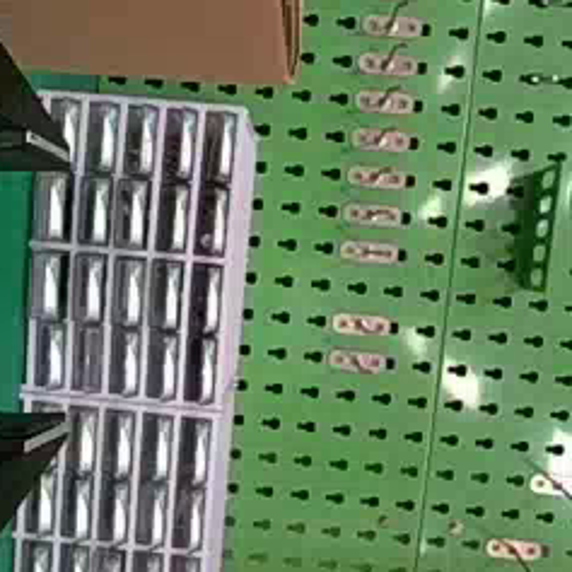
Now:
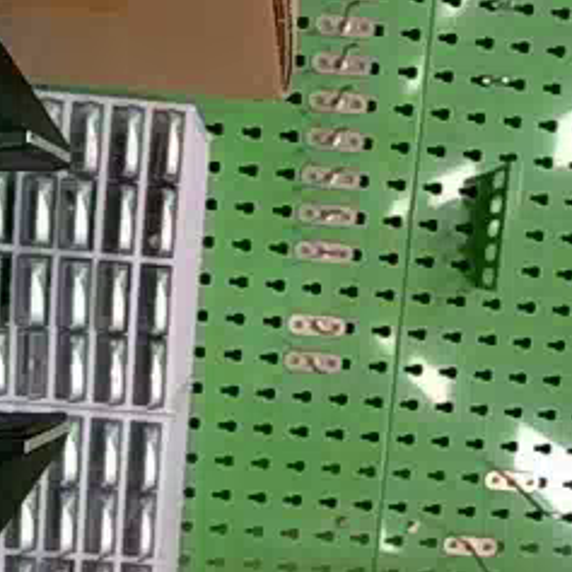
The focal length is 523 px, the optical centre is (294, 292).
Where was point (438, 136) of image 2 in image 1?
[485, 135]
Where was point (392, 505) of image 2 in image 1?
[434, 506]
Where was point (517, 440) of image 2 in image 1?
[563, 444]
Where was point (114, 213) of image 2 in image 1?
[168, 213]
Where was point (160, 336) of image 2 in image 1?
[211, 334]
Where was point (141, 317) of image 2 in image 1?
[193, 315]
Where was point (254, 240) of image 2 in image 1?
[300, 239]
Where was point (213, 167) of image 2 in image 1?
[260, 168]
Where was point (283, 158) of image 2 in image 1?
[329, 158]
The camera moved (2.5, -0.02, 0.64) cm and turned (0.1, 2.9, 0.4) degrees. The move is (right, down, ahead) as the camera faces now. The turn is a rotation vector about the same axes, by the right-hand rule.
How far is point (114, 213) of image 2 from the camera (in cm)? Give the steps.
Same point in image 1: (168, 213)
Lens distortion: small
Corrected for the turn = (168, 213) rotated by (-0.1, -2.9, -0.4) degrees = (139, 214)
Parallax in x = 139 − 114 = 25 px
Pixels from centre = 139 − 294 = -155 px
Depth = (focal length × move right − pixels from centre × move ahead) ÷ parallax = (523 × 2.5 − (-155) × 0.64) ÷ 25 = (1307.5 − (-99.2)) ÷ 25 = 1406.7 ÷ 25 = 56.3 cm
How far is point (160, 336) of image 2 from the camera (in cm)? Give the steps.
Same point in image 1: (211, 334)
Lens distortion: small
Corrected for the turn = (211, 334) rotated by (-0.1, -2.9, -0.4) degrees = (184, 336)
Parallax in x = 184 − 160 = 24 px
Pixels from centre = 184 − 294 = -110 px
Depth = (focal length × move right − pixels from centre × move ahead) ÷ parallax = (523 × 2.5 − (-110) × 0.64) ÷ 24 = (1307.5 − (-70.4)) ÷ 24 = 1377.9 ÷ 24 = 57.4 cm
